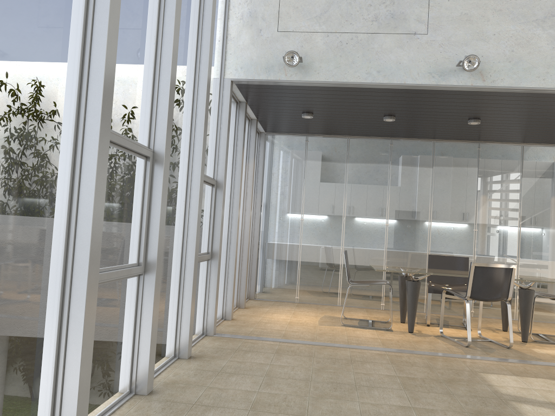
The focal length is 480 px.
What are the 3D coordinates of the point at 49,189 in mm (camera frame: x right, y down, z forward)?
(-1005, -80, 2119)

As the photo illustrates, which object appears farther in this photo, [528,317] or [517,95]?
[528,317]

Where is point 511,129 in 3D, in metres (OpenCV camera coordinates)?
(3.17, -1.07, 6.50)

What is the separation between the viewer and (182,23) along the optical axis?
376 centimetres

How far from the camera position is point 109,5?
233 cm

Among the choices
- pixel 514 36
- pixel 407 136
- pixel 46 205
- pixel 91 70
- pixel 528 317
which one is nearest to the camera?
pixel 46 205

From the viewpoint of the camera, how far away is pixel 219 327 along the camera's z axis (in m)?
5.38

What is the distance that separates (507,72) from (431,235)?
3.24m

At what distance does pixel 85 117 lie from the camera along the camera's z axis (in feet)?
7.59

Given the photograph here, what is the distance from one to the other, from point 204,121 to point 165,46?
963 millimetres

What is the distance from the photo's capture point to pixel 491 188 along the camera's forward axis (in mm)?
7387

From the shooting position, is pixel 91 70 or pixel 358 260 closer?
pixel 91 70

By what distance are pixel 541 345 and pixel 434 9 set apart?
393 cm

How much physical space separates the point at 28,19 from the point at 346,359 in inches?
143

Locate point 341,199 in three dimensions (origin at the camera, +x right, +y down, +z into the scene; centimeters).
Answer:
(102, -14, 765)

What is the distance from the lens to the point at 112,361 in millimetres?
2858

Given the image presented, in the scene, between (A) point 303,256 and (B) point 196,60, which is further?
(A) point 303,256

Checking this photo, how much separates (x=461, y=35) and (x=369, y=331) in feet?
11.2

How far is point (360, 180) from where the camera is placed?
7624mm

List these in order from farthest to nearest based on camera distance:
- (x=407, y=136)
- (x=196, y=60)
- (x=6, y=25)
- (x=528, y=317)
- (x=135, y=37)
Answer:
(x=407, y=136), (x=528, y=317), (x=196, y=60), (x=135, y=37), (x=6, y=25)

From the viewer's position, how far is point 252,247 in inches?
304

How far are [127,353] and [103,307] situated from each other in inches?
20.6

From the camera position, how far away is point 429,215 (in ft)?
24.6
